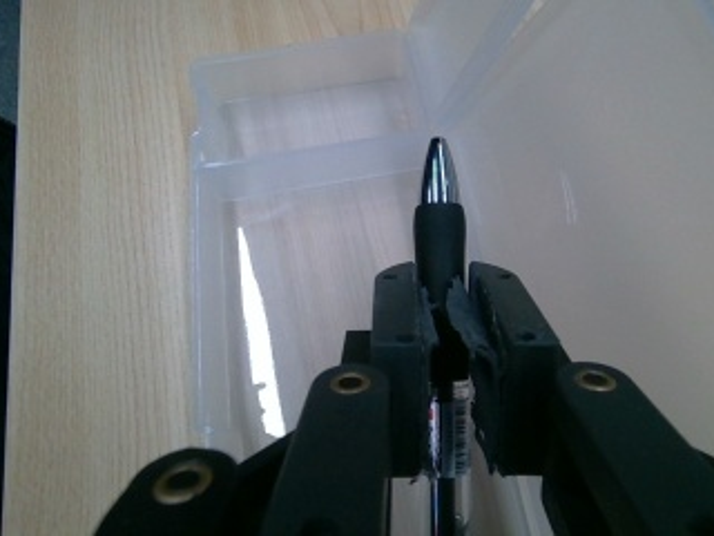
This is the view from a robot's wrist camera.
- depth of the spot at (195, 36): 19 centimetres
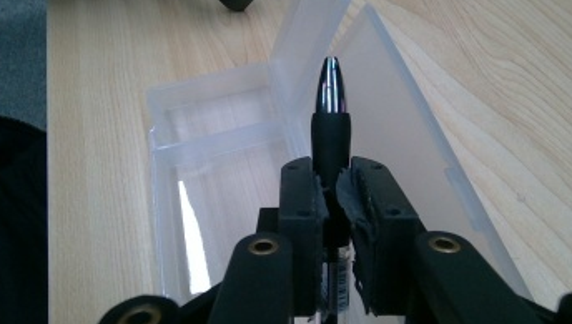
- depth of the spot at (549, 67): 21 centimetres
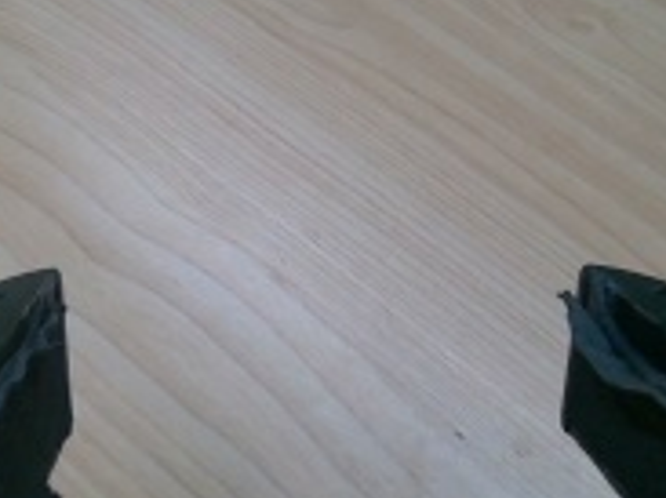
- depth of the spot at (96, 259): 22 centimetres
